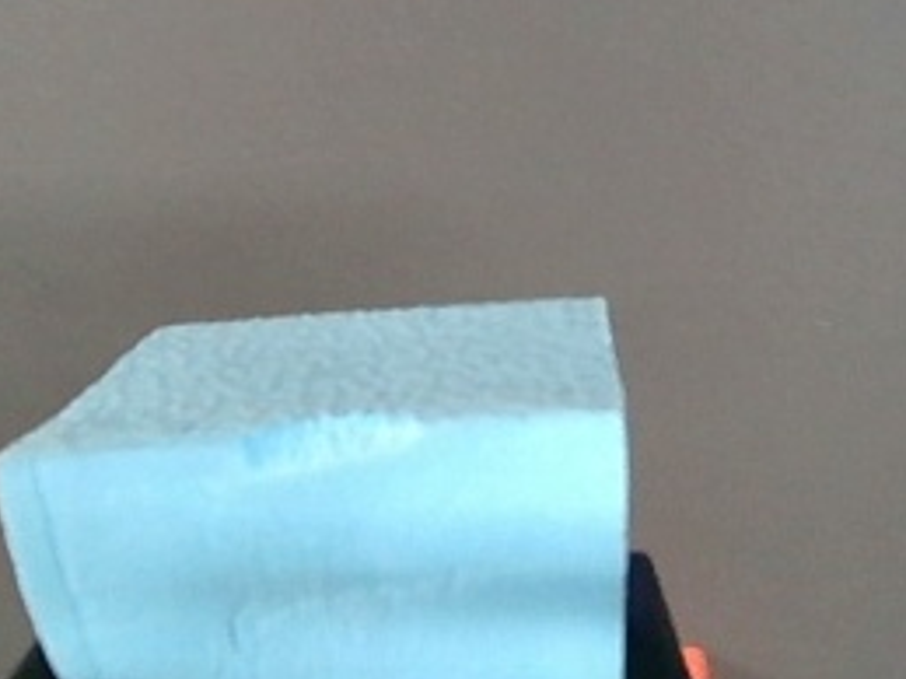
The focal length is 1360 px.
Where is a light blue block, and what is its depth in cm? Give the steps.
Position in the image: (320, 544)
Endpoints: (60, 671), (622, 645)
Size in the image = √((622 − 60)² + (671 − 645)²) = 563 px
True size ≈ 5.4 cm
Depth = focal length × true size / size in the image = 1360 × 5.4 / 563 = 13.0 cm
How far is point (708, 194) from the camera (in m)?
0.54
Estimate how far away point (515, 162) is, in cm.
54.9
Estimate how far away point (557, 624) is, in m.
0.12
